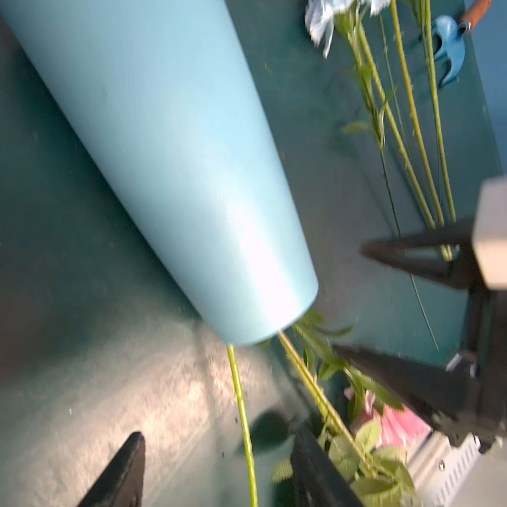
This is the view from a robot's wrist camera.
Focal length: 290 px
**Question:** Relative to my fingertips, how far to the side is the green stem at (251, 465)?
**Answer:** right: 2.3cm

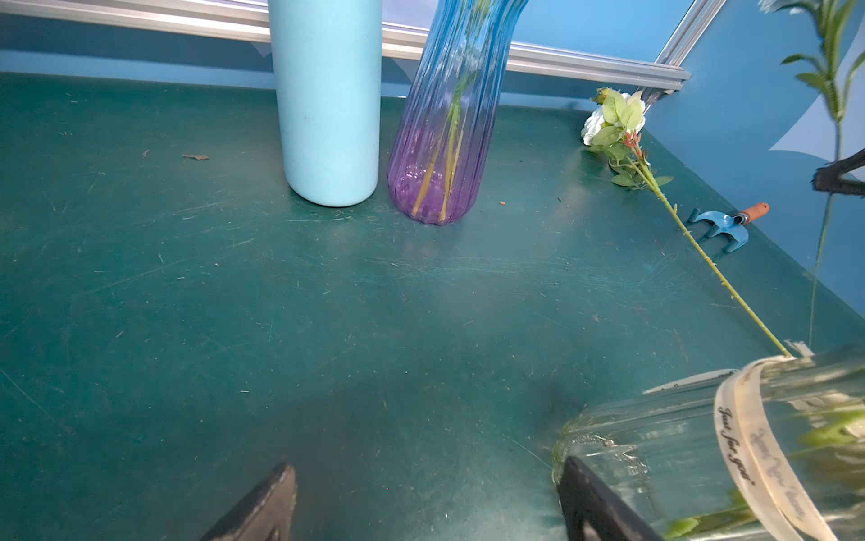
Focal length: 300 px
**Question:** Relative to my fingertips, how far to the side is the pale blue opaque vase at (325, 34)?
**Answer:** left: 6.9cm

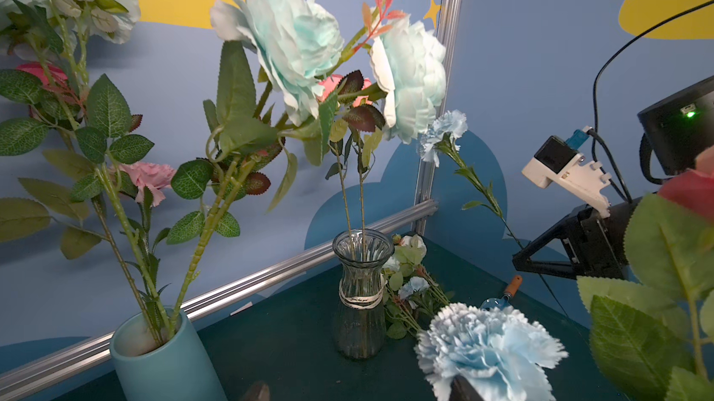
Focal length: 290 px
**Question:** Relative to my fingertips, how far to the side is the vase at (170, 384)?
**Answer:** left: 18.7cm

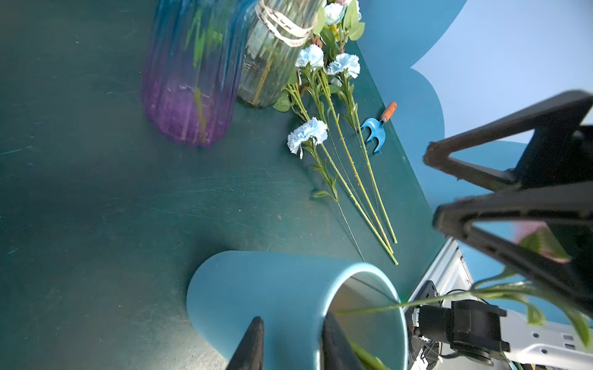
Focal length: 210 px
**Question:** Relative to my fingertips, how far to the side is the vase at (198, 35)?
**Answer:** left: 7.3cm

